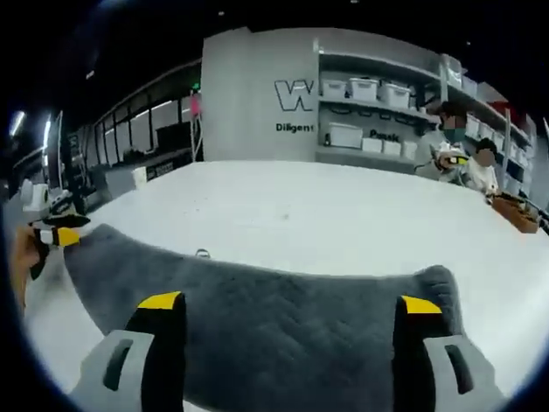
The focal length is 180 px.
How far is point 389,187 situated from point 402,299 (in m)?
0.611

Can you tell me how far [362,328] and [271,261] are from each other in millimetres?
156

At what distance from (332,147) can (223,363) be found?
2074mm

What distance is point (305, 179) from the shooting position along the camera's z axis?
635 mm

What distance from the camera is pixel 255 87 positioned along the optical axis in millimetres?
2173

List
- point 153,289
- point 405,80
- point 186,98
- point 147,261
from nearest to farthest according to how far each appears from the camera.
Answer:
1. point 153,289
2. point 147,261
3. point 405,80
4. point 186,98

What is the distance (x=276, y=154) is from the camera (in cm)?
254.8

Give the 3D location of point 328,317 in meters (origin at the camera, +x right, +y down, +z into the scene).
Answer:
(0.054, 0.114, 0.158)

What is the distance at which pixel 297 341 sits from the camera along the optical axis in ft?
0.443

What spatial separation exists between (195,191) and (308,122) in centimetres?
215.1

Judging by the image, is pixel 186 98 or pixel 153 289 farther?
pixel 186 98

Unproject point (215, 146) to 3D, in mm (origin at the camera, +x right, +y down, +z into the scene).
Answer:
(-867, -872, 2518)

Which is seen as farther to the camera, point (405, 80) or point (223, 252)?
point (405, 80)

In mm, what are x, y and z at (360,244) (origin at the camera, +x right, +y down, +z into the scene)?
(146, 65, 285)

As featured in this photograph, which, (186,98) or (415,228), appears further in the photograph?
(186,98)

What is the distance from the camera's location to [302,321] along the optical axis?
157mm

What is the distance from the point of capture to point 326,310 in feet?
0.553

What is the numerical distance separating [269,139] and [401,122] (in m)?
1.898

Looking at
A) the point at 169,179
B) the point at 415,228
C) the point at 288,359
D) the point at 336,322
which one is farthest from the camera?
the point at 169,179

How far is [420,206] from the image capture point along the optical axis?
42.6cm

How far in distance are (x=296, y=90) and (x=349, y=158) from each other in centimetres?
116.8

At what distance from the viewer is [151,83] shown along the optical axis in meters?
2.670

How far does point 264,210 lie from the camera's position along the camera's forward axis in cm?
41.3
